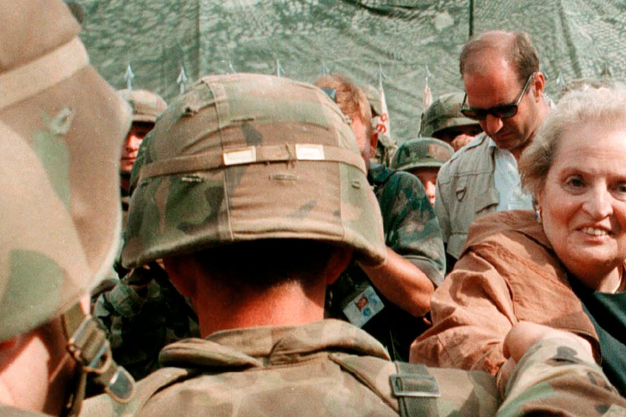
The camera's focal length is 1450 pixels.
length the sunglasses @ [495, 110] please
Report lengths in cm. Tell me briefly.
Physically, the sunglasses @ [495, 110] is about 15cm in length.
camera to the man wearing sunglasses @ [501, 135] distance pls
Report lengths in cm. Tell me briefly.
From where the picture was taken, the man wearing sunglasses @ [501, 135] is about 262cm away.
